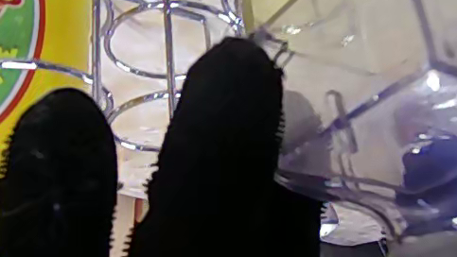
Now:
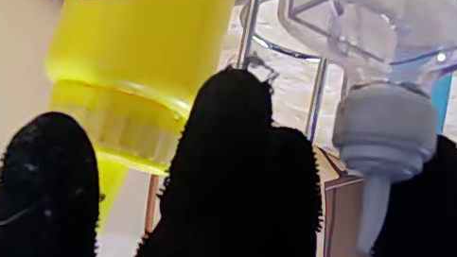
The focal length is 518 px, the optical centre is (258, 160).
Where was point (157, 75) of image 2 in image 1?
hidden
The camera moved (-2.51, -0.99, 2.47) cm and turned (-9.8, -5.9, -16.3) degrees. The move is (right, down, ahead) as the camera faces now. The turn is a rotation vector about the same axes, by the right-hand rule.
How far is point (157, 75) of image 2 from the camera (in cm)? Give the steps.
In image 1: hidden, so can't triangulate
Depth ≈ 13.1 cm
